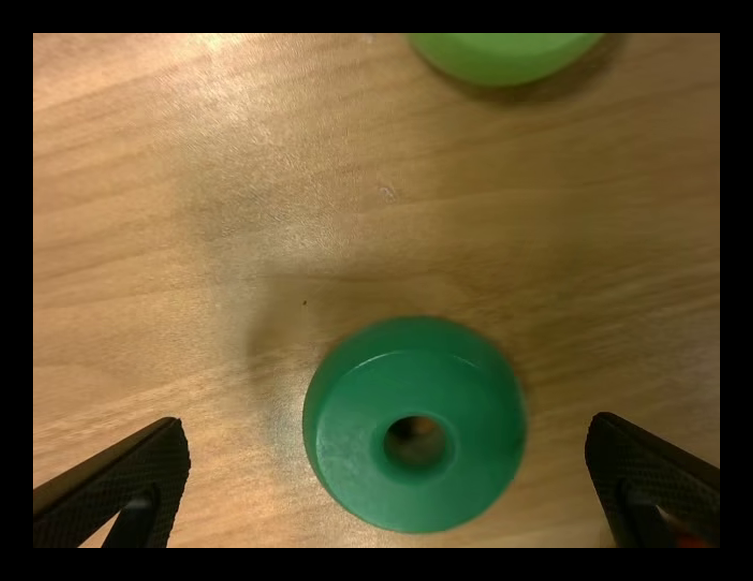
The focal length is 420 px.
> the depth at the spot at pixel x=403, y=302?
11.5 cm.
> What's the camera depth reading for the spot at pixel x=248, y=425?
It's roughly 12.5 cm from the lens.
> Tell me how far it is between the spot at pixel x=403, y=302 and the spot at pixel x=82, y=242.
Somewhere around 9.0 cm.
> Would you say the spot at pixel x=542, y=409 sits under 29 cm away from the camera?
yes
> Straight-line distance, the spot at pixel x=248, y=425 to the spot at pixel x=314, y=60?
I get 10.2 cm.
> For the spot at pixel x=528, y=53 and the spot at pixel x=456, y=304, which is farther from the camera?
The spot at pixel x=456, y=304 is farther.
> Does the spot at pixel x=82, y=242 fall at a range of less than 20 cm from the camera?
yes
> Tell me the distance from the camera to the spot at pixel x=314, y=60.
Approximately 10.2 cm.
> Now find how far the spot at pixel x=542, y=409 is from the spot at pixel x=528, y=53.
9.1 cm
